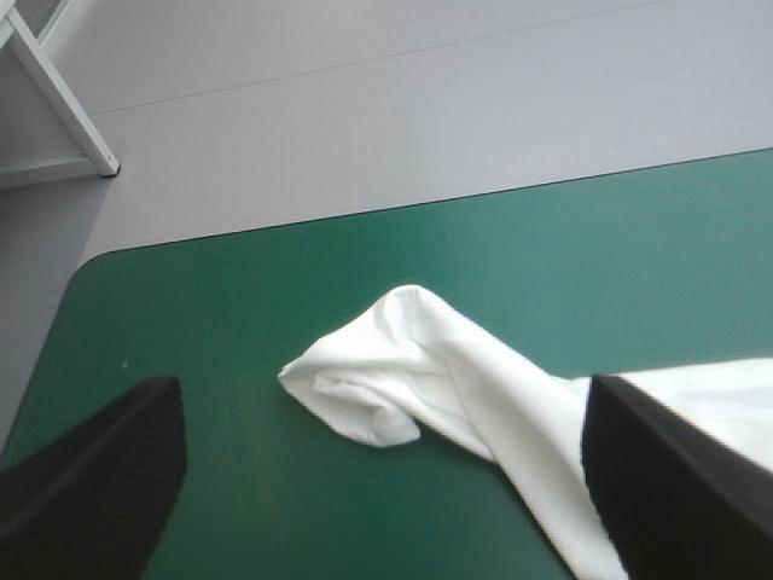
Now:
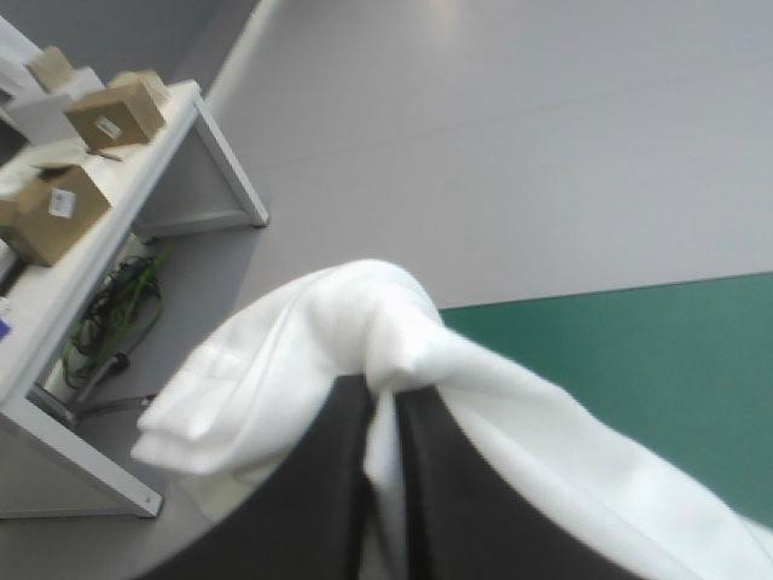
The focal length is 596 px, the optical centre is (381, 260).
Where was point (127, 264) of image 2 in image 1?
out of view
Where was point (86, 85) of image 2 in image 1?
out of view
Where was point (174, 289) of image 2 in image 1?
[3, 250]
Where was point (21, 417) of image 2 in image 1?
out of view
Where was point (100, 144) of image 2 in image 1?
out of view
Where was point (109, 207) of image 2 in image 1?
out of view
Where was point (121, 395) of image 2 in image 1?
out of view
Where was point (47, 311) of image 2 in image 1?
out of view
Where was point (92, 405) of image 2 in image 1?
out of view
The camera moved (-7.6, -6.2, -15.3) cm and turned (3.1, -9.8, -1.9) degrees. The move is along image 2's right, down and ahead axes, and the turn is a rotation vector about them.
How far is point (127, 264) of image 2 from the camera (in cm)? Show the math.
Match in image 1: out of view, so can't triangulate
Depth ≈ 232.4 cm
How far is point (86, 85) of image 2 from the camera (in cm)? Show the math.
Match in image 1: out of view, so can't triangulate
Depth ≈ 193.0 cm
